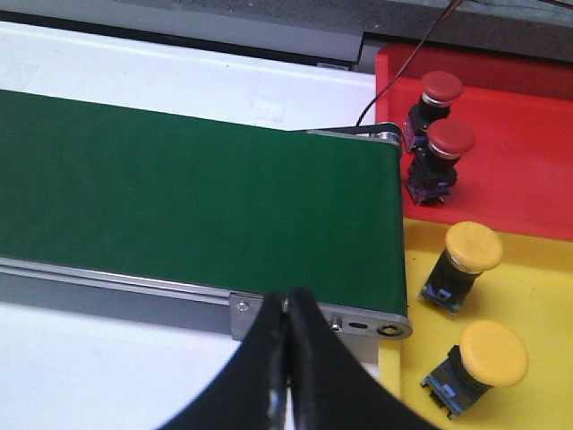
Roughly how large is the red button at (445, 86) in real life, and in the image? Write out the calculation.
Physical span ≈ 3.4 cm
Opposite edges: (423, 86), (462, 86)
Span in the image = 462 − 423 = 39 px
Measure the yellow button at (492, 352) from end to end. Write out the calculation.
Physical span ≈ 3.6 cm
Opposite edges: (461, 352), (526, 352)
Span in the image = 526 − 461 = 65 px
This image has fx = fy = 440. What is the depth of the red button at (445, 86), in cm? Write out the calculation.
Distance from the camera = focal length × physical span ÷ span in the image = 440 × 3.4 ÷ 39 = 38.4 cm
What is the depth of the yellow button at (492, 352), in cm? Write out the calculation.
Distance from the camera = focal length × physical span ÷ span in the image = 440 × 3.6 ÷ 65 = 24.4 cm
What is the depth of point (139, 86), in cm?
49.3
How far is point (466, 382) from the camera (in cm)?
26.6
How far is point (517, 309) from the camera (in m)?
0.35
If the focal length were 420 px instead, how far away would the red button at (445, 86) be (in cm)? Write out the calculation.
Distance from the camera = focal length × physical span ÷ span in the image = 420 × 3.4 ÷ 39 = 36.6 cm
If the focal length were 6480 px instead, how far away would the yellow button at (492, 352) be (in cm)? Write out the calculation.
Distance from the camera = focal length × physical span ÷ span in the image = 6480 × 3.6 ÷ 65 = 358.9 cm
